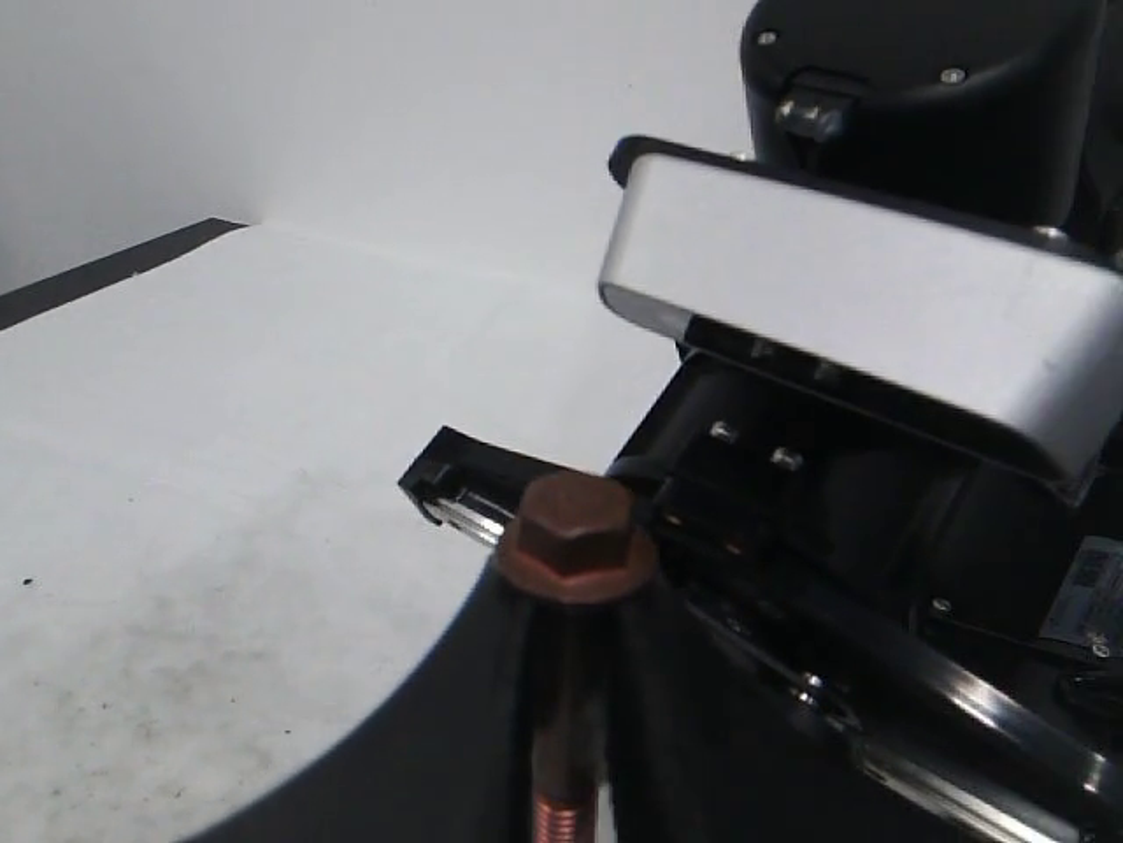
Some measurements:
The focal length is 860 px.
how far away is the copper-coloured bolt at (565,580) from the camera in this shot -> 10.4cm
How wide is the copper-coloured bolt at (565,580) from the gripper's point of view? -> 2.0cm
